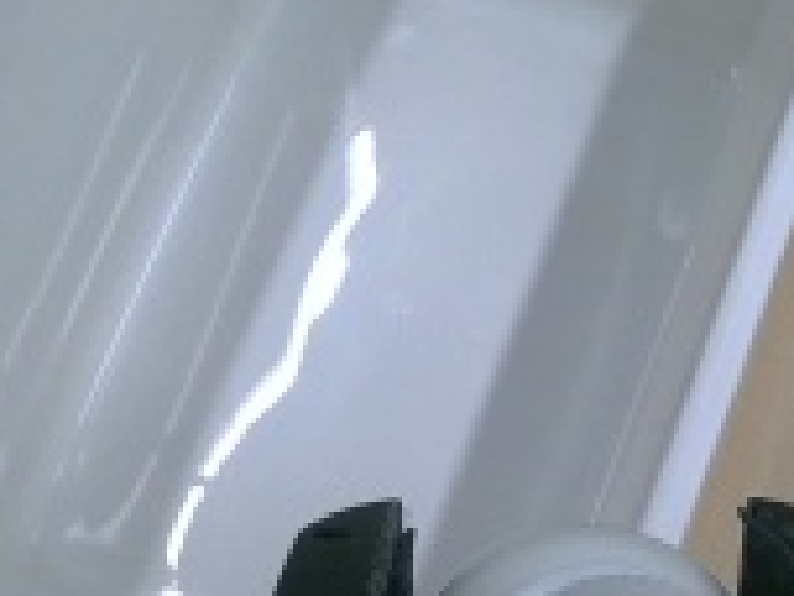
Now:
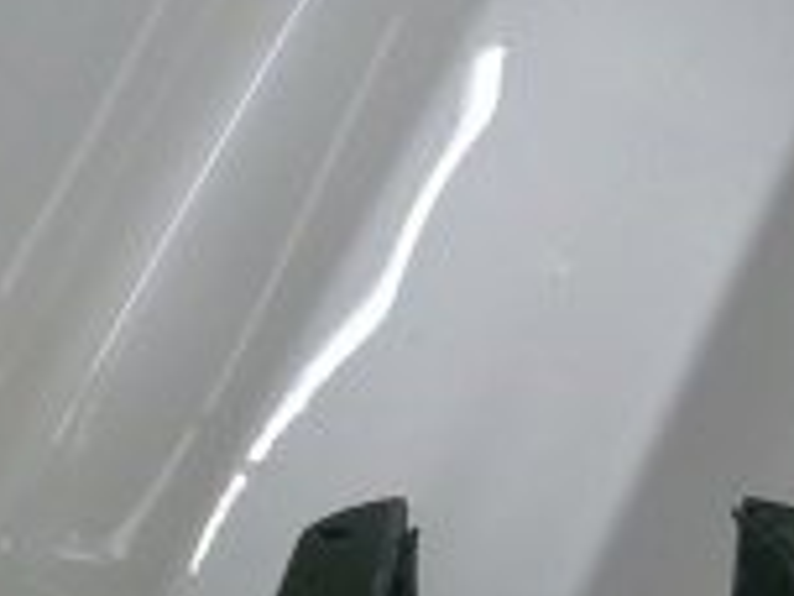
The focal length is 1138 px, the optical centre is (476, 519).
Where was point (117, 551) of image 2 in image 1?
[110, 542]
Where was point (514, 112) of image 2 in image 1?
[363, 204]
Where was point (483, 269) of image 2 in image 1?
[350, 316]
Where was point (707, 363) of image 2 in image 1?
[510, 367]
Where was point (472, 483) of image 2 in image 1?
[356, 465]
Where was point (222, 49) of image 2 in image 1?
[152, 177]
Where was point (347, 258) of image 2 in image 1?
[255, 318]
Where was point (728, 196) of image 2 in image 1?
[516, 249]
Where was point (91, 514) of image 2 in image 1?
[92, 513]
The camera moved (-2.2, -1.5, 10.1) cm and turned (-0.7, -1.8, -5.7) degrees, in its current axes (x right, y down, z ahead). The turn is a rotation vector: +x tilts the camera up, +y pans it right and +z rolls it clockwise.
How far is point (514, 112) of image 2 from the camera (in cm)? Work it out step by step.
Same point in image 1: (363, 204)
Lens distortion: small
Corrected for the turn = (363, 204) rotated by (0.7, 1.8, 5.7) degrees = (431, 182)
Disparity in x = 431 − 514 = -83 px
Pixels from centre = 431 − 476 = -45 px
Depth = (focal length × move right − pixels from centre × move ahead) ÷ disparity = (1138 × (-2.2) − (-45) × 10.1) ÷ (-83) = (-2503.6 − (-454.5)) ÷ (-83) = -2049.1 ÷ (-83) = 24.7 cm
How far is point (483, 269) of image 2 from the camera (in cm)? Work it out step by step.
Same point in image 1: (350, 316)
Lens distortion: small
Corrected for the turn = (350, 316) rotated by (0.7, 1.8, 5.7) degrees = (407, 292)
Disparity in x = 407 − 483 = -76 px
Pixels from centre = 407 − 476 = -69 px
Depth = (focal length × move right − pixels from centre × move ahead) ÷ disparity = (1138 × (-2.2) − (-69) × 10.1) ÷ (-76) = (-2503.6 − (-696.9)) ÷ (-76) = -1806.7 ÷ (-76) = 23.8 cm
